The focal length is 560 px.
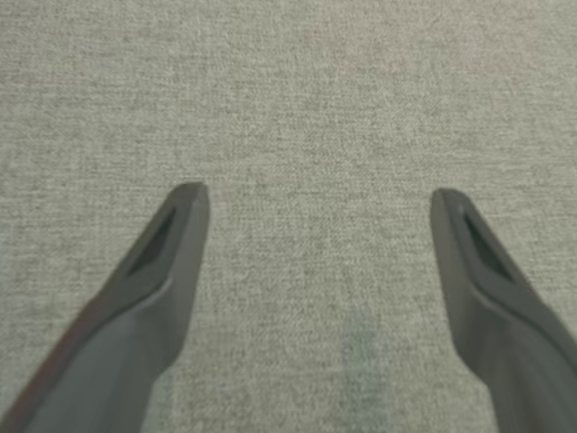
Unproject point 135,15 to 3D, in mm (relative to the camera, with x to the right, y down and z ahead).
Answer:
(-47, -62, 167)

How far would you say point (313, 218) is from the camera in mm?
146

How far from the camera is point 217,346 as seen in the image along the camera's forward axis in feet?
0.42

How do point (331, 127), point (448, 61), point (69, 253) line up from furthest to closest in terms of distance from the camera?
point (448, 61) → point (331, 127) → point (69, 253)

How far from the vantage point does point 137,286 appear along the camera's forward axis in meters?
0.08

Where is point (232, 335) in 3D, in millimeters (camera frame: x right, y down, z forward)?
(-13, 27, 129)

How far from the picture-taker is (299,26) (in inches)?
7.02

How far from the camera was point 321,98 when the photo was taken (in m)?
0.17

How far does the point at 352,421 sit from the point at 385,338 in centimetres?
2.1

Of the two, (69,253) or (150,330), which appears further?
(69,253)

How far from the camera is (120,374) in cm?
7.1

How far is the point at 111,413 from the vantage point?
0.222 feet

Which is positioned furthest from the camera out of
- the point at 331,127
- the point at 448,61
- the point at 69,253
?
the point at 448,61

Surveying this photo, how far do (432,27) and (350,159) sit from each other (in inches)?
2.73

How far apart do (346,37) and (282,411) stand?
0.388 feet

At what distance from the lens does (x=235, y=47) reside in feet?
0.55

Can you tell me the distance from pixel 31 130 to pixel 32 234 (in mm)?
29

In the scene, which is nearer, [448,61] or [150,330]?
[150,330]

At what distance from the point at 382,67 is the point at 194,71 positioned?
0.197ft

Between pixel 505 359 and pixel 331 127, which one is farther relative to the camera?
pixel 331 127

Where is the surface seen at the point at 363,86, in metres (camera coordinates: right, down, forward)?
(0.024, -0.041, 0.171)

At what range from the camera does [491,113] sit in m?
0.17
